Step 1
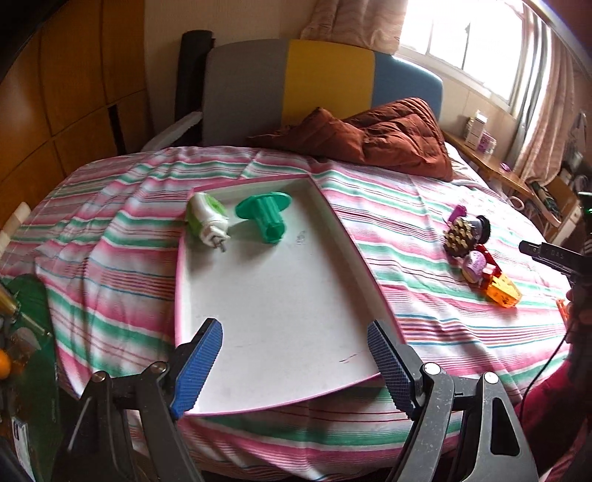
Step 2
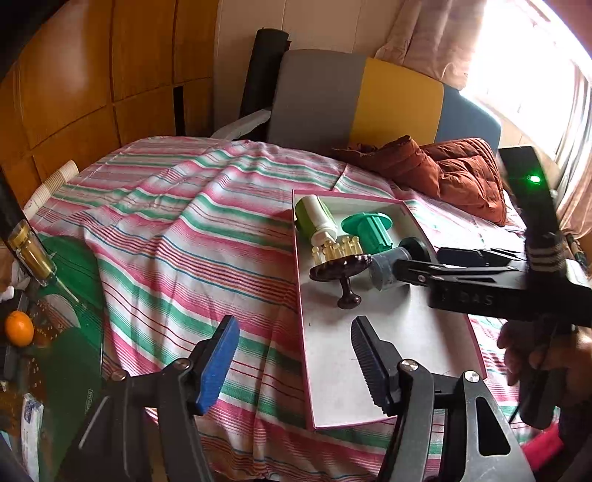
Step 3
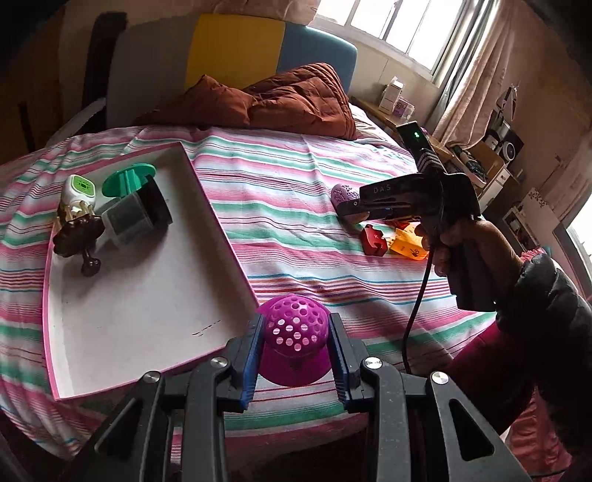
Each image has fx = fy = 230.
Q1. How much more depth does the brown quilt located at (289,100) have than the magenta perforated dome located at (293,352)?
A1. approx. 329 millimetres

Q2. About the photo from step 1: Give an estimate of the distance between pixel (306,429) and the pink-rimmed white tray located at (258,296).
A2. approx. 138 millimetres

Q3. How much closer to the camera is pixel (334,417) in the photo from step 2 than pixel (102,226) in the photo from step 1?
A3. 143 millimetres

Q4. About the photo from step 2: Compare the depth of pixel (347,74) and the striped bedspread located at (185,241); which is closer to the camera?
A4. the striped bedspread located at (185,241)

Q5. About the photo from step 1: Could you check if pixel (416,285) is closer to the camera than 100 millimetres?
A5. no

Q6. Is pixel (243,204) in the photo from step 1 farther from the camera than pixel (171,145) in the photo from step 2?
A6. no

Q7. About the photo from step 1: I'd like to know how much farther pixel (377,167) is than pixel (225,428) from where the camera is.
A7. approx. 327 millimetres

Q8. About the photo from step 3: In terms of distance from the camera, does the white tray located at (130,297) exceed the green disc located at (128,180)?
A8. no

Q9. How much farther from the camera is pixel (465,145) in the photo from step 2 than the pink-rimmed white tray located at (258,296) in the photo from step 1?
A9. 311 millimetres

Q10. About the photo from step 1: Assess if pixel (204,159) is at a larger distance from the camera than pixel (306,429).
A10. yes

